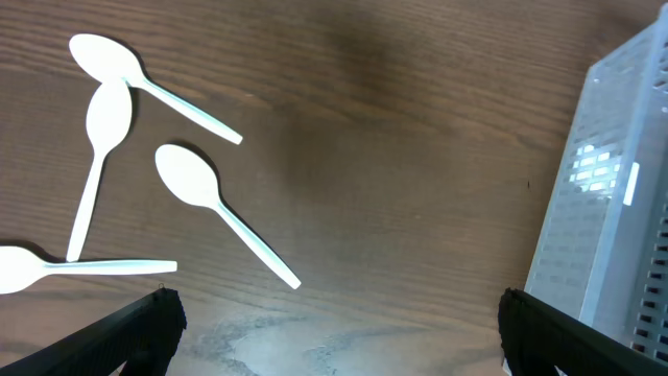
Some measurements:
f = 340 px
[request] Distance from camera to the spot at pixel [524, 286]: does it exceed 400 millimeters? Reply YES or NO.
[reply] NO.
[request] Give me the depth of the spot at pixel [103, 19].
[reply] ~313 millimeters.
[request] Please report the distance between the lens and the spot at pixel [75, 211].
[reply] ~290 millimeters.
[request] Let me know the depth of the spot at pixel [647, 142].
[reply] ~314 millimeters.
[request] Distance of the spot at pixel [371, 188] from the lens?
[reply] ~316 millimeters.
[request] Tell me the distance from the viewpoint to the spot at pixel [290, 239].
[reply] ~304 millimeters.
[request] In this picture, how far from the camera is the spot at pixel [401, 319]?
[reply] ~304 millimeters.
